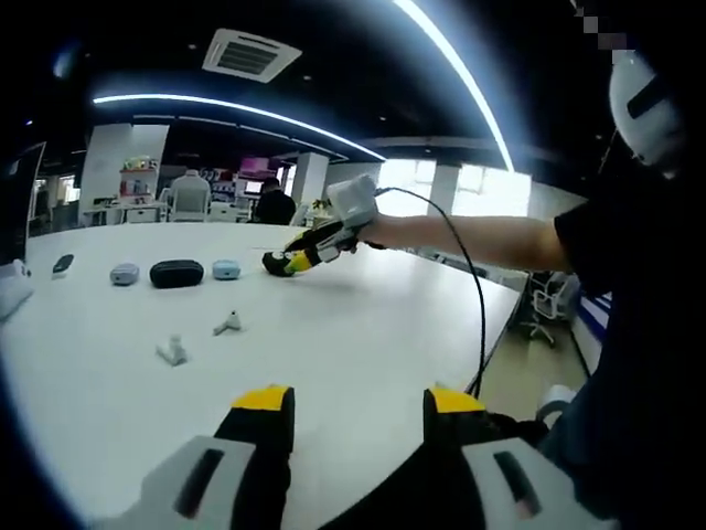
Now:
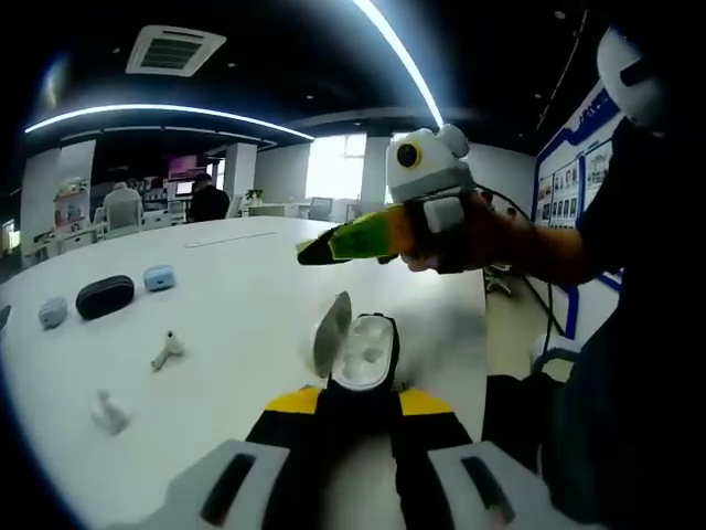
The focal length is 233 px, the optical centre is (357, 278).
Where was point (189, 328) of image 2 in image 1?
[249, 312]
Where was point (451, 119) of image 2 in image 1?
[519, 156]
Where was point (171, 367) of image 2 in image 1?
[229, 335]
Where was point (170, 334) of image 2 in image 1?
[233, 312]
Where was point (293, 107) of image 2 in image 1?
[366, 126]
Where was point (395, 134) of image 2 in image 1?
[463, 165]
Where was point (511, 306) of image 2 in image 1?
[551, 357]
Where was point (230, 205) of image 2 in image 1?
[295, 212]
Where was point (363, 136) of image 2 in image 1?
[433, 163]
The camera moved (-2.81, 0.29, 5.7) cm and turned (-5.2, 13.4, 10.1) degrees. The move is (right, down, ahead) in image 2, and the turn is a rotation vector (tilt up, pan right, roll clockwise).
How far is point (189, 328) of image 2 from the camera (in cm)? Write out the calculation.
In image 1: (249, 312)
Lens distortion: too large to triangulate
Estimated depth: about 16.1 cm
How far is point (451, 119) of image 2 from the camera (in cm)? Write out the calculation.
In image 1: (519, 156)
Lens distortion: too large to triangulate
Estimated depth: about 331.2 cm
